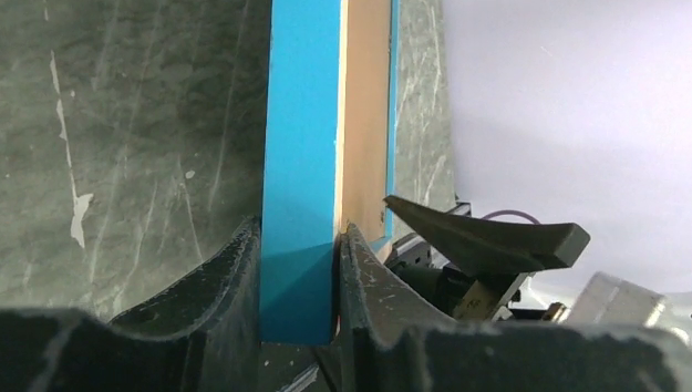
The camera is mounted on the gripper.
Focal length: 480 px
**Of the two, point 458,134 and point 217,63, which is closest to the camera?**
Point 217,63.

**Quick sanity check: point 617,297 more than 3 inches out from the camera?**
Yes.

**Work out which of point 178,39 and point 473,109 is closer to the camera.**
Point 178,39.

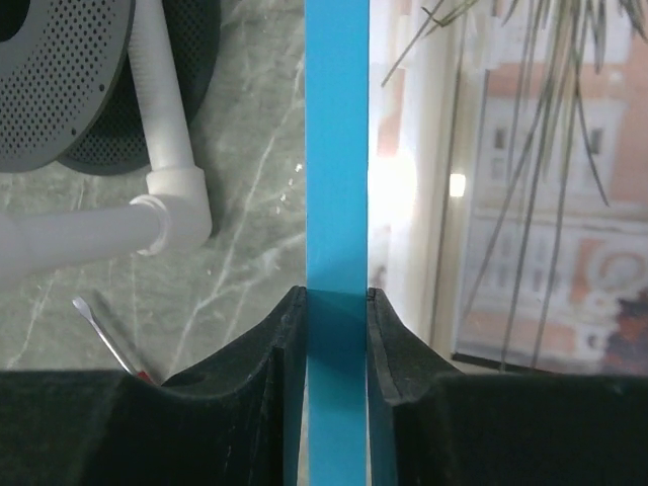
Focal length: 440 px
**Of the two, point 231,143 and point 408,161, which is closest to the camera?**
Point 408,161.

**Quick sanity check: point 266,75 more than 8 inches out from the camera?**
Yes.

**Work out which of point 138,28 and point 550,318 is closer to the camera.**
Point 550,318.

